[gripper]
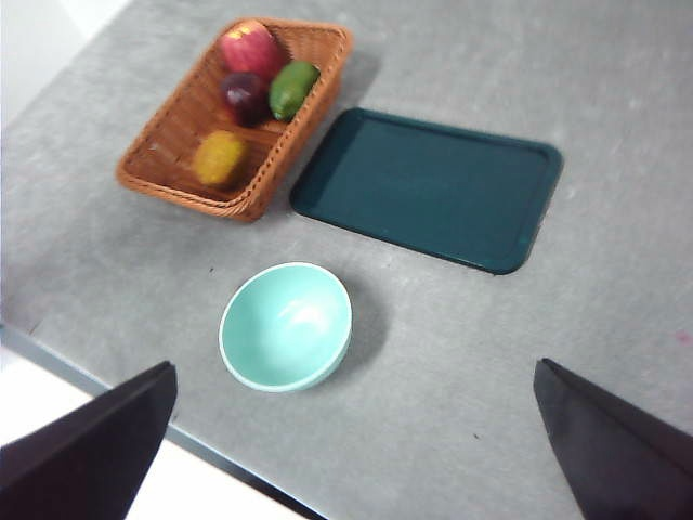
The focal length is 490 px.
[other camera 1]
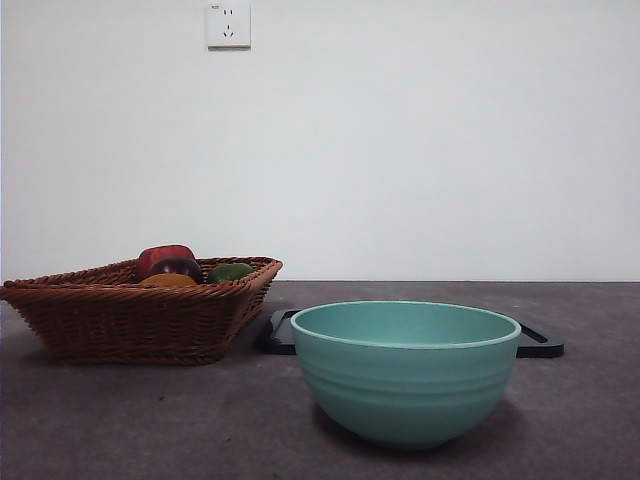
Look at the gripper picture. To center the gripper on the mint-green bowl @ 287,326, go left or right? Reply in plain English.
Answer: The lateral correction needed for the mint-green bowl @ 287,326 is to the left.
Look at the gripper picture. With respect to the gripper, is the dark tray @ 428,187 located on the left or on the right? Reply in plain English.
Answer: To bring the tool in line with the dark tray @ 428,187, nudge it right.
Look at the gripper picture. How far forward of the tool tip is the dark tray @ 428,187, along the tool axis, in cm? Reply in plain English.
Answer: Projected onto the approach axis, the distance from the fingertips to the dark tray @ 428,187 comes to 41.5cm.
